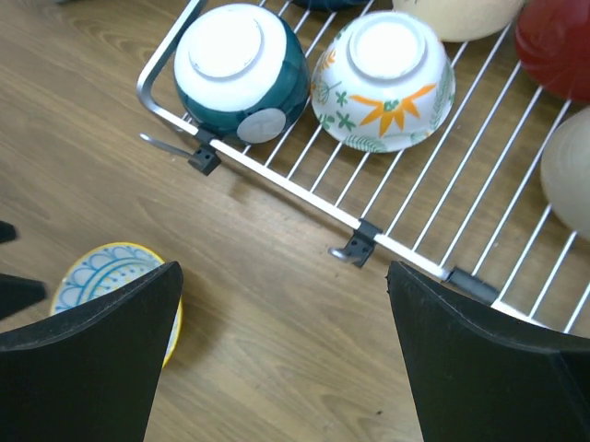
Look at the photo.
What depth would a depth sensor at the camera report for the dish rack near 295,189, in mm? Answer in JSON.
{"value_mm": 279}
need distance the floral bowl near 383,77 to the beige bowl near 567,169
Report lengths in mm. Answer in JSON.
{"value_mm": 143}
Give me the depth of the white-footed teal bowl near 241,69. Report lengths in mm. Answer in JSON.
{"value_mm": 262}
